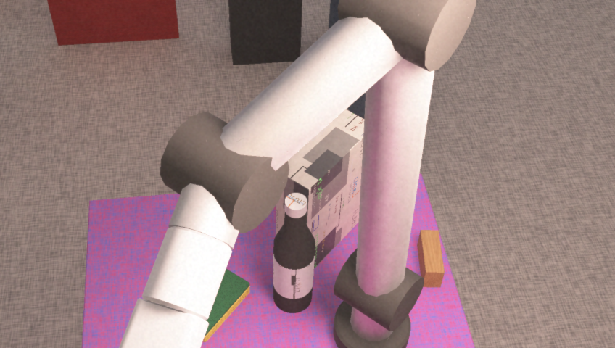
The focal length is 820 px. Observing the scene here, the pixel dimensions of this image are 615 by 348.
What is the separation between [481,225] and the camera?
95.47 inches

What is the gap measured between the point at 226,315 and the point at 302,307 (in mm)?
115

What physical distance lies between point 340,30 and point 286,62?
217.3cm

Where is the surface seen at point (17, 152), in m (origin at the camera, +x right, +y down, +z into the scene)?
(-0.910, -0.067, 2.559)

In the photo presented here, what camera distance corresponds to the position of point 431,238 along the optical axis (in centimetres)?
130.0

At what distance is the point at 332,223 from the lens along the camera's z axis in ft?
4.171

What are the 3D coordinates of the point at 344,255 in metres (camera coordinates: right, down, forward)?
(0.061, 0.132, 1.325)

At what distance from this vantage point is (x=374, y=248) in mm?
1005

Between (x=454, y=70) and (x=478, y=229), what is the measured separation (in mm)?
712

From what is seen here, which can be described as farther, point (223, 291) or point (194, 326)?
point (223, 291)

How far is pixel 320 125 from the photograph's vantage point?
0.763 meters

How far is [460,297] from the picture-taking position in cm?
225.3

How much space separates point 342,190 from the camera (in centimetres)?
123.7

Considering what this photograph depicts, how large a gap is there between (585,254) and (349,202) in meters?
1.322

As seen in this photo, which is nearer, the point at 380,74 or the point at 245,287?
the point at 380,74

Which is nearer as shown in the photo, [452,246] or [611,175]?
[452,246]

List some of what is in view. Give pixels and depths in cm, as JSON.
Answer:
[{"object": "box", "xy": [328, 182], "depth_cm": 117.5}, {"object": "block", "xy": [430, 258], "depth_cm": 127.4}, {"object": "bottle", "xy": [294, 258], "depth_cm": 114.5}]

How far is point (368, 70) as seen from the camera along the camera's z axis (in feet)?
2.411
